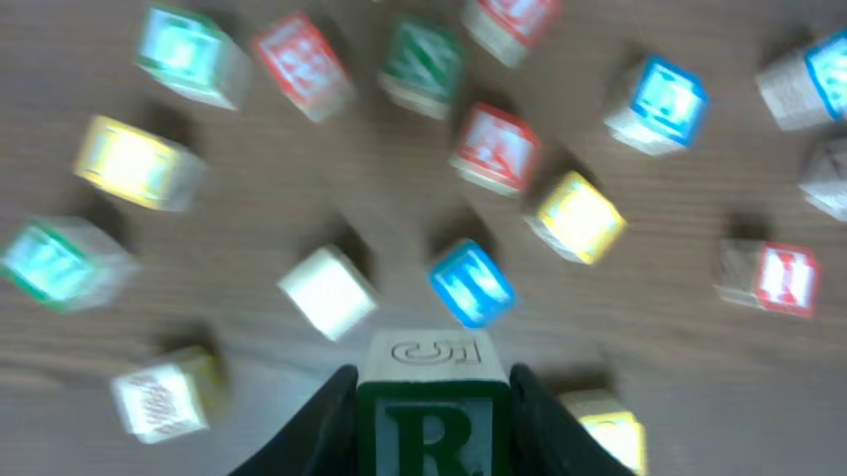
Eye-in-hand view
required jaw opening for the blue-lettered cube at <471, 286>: 0.032 metres
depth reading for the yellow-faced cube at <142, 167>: 0.199 metres
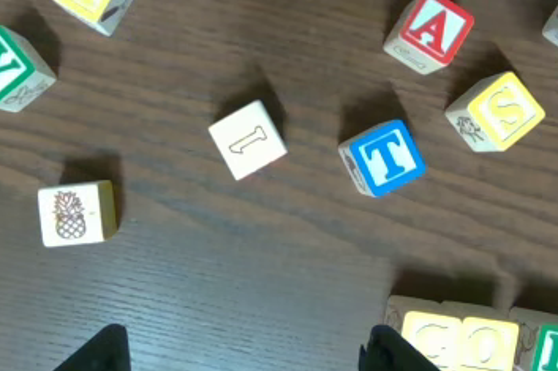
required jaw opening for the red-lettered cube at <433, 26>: 0.032 metres
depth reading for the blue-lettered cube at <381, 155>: 0.256 metres
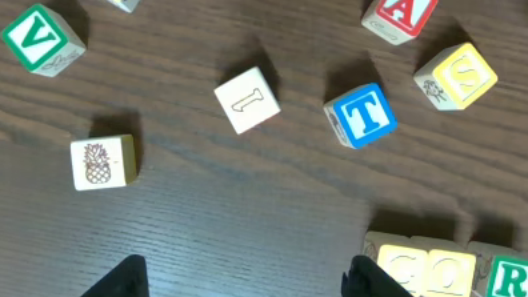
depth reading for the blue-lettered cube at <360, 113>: 0.257 metres
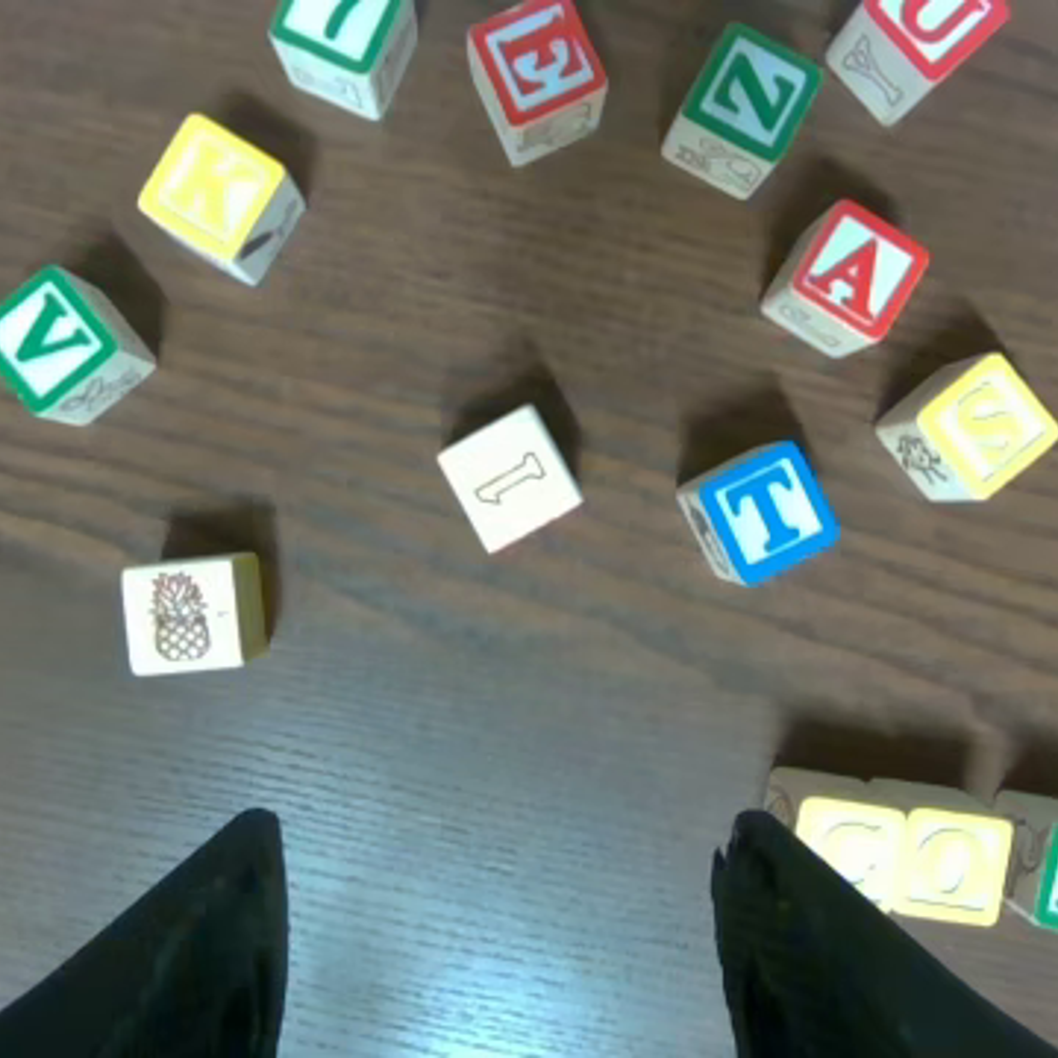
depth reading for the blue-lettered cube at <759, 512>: 0.257 metres
